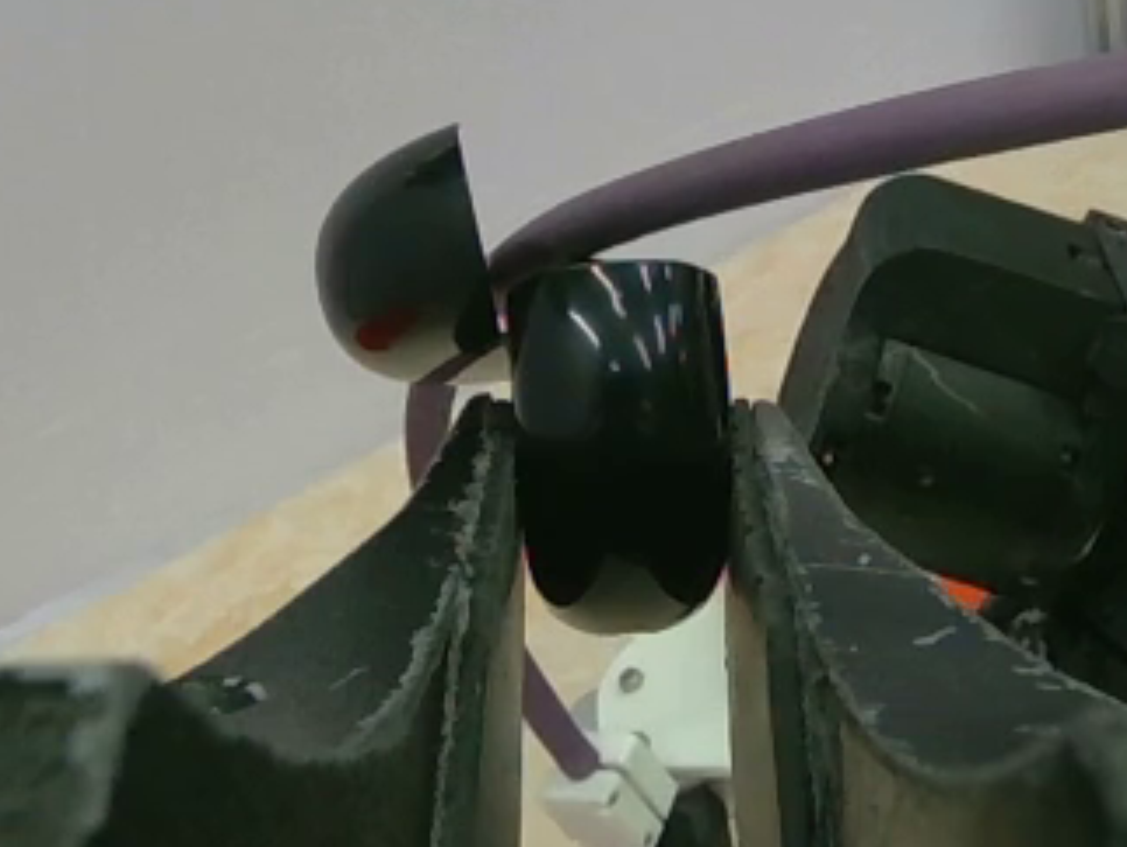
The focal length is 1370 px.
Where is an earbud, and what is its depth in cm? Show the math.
Position in the image: (617, 337)
Edges: (621, 264), (621, 631)
Size in the image = 631 - 264 = 367 px
Real size ≈ 3.4 cm
Depth = focal length * real size / size in the image = 1370 * 3.4 / 367 = 12.7 cm
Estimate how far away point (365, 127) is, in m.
0.689
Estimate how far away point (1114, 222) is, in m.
0.270
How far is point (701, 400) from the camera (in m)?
0.124
